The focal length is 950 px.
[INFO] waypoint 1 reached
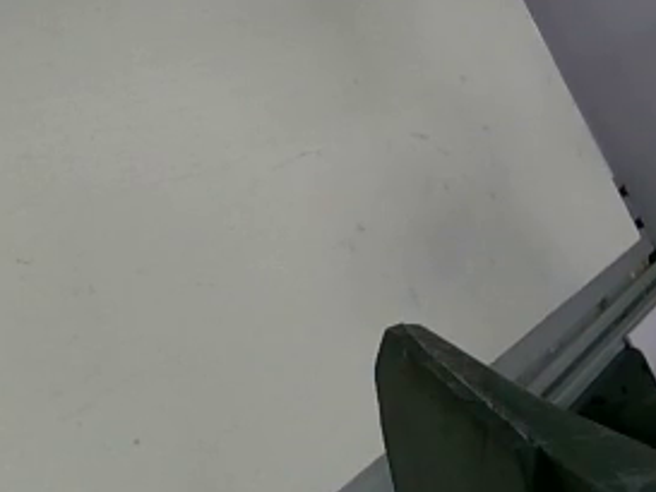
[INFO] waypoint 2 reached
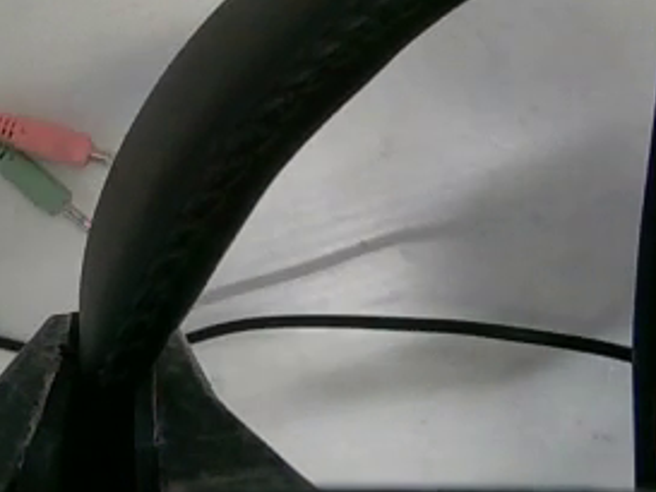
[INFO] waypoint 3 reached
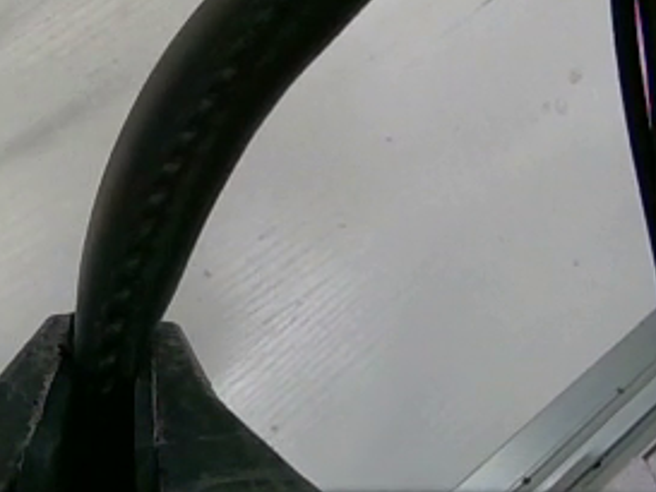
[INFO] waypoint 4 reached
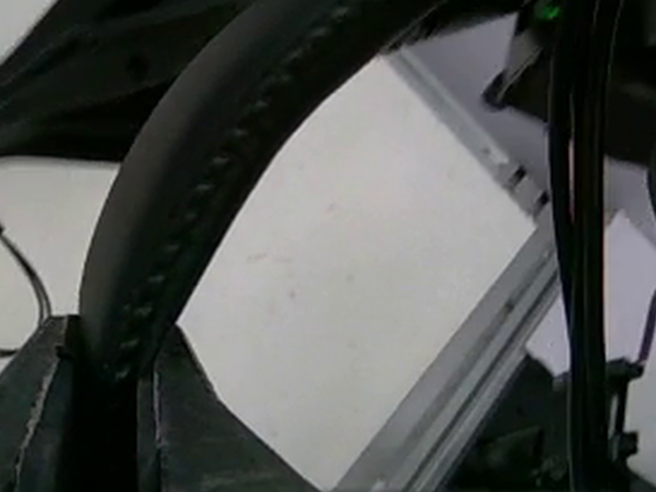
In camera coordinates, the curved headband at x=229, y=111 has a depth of 116 mm.
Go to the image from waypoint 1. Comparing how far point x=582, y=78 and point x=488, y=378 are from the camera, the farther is point x=582, y=78.
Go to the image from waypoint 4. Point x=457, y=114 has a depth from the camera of 825 mm.
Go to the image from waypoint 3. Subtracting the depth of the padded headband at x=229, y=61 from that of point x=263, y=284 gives 262 mm.
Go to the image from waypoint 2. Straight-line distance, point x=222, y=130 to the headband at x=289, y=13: 15 mm.
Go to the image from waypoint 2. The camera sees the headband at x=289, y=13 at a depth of 102 mm.
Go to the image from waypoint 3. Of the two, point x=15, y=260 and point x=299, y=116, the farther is point x=299, y=116.
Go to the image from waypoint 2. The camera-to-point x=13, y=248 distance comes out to 250 mm.
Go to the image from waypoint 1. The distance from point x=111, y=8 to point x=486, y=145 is 307 mm.
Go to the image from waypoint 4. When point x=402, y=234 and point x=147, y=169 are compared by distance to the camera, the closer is point x=147, y=169.
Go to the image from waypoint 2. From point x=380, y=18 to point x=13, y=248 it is 179 mm.
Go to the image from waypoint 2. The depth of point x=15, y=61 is 238 mm.
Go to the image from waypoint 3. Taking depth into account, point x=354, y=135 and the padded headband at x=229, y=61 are 283 mm apart.
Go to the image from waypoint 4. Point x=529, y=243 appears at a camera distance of 807 mm.
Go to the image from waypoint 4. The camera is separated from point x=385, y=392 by 669 mm.
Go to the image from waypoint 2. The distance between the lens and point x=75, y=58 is 240 mm.
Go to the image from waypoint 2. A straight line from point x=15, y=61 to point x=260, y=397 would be 116 mm long.
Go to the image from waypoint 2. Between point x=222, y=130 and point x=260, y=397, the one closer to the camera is point x=222, y=130.
